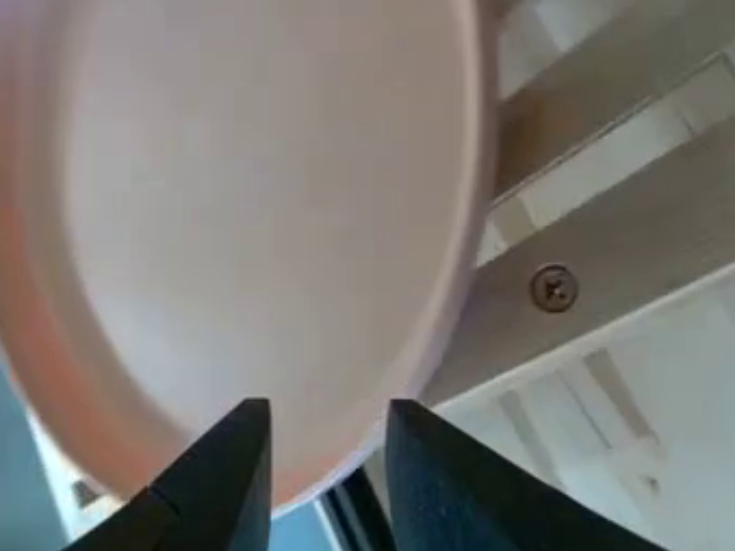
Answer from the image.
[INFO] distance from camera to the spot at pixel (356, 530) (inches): 14.0
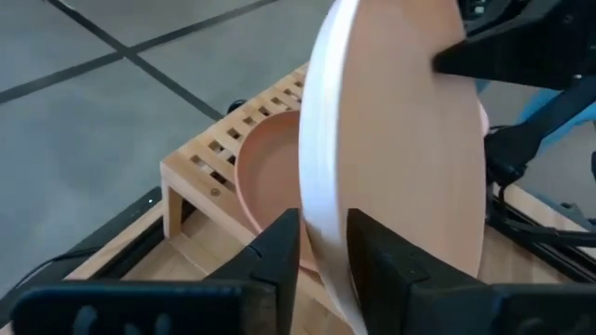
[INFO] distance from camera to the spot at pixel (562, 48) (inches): 7.0
